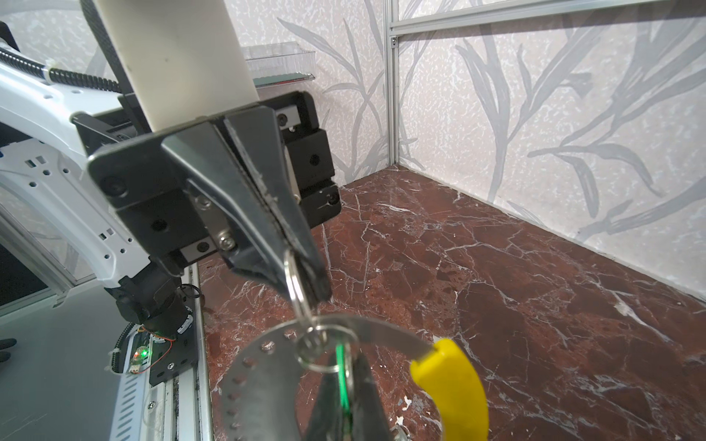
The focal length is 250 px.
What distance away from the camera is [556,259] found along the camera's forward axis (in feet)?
1.58

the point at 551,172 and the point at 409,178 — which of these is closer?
the point at 551,172

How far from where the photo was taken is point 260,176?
0.274 ft

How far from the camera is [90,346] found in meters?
0.47

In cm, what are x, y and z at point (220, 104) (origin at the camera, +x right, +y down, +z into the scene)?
(-6.2, -5.5, 12.4)

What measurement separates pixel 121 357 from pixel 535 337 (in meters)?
0.69

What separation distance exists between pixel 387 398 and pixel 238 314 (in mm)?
309

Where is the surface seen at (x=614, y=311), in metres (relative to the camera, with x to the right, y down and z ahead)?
(0.426, 0.131, 0.390)

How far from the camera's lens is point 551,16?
45.0 centimetres

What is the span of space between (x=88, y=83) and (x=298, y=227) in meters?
0.33

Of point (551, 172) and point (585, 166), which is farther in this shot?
point (551, 172)

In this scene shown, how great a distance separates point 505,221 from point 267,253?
0.66m

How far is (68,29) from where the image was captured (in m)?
0.47

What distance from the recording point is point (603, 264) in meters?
0.46

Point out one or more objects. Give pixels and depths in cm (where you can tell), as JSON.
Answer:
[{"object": "green key", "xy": [342, 381], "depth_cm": 7.4}, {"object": "keyring", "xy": [299, 296]}, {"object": "split ring", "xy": [324, 346]}]

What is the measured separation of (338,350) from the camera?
71 millimetres

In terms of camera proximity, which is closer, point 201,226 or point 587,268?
point 201,226

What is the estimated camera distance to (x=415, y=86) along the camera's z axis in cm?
77.0
